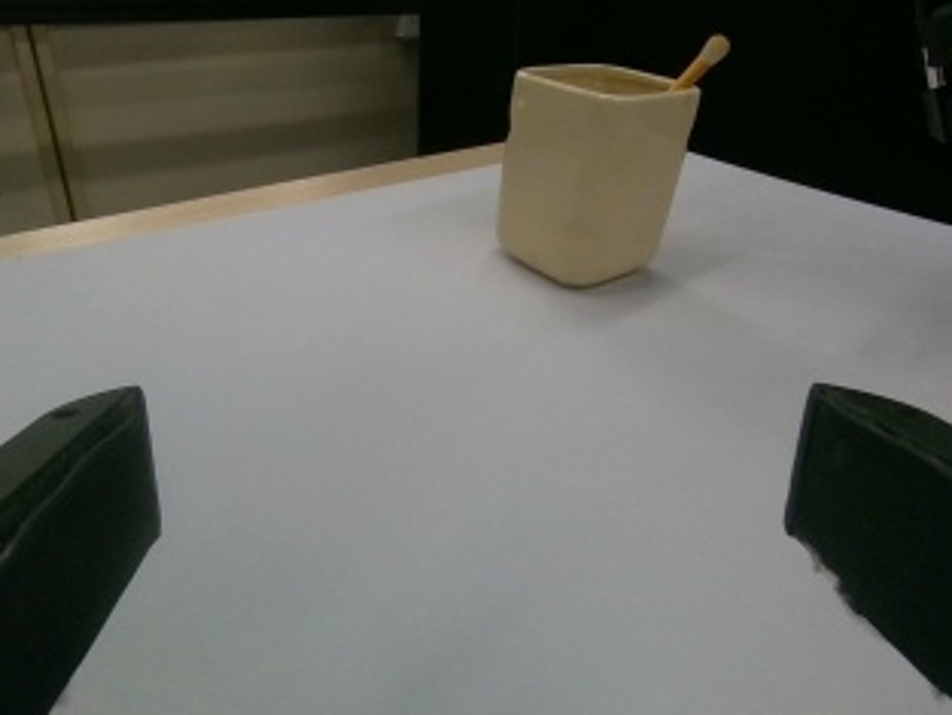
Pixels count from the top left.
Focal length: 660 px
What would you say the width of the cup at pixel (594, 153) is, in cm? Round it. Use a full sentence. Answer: The width of the cup at pixel (594, 153) is 10 cm.
